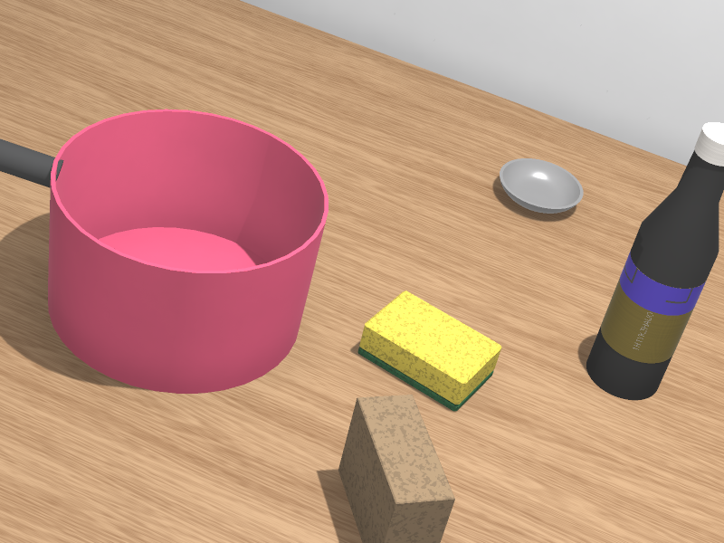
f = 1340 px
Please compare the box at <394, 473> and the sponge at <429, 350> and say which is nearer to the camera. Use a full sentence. Comparing how far the box at <394, 473> and the sponge at <429, 350> are from the camera, the nearer is the box.
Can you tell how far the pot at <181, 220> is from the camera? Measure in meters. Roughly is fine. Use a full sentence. In camera coordinates, the pot at <181, 220> has a depth of 1.10 meters.
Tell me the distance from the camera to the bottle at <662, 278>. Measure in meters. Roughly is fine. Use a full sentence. The bottle at <662, 278> appears at a camera distance of 0.98 meters.
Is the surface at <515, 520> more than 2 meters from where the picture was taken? no
